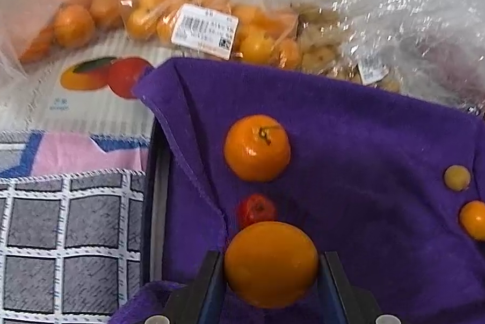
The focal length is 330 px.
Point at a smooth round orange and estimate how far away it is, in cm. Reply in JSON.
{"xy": [257, 151], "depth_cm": 19.8}
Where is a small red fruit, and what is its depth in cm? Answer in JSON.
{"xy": [257, 207], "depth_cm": 19.4}
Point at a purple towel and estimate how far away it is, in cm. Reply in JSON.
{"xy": [361, 183], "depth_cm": 25.0}
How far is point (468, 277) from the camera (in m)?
0.234
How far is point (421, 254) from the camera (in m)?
0.233
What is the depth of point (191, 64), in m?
0.221
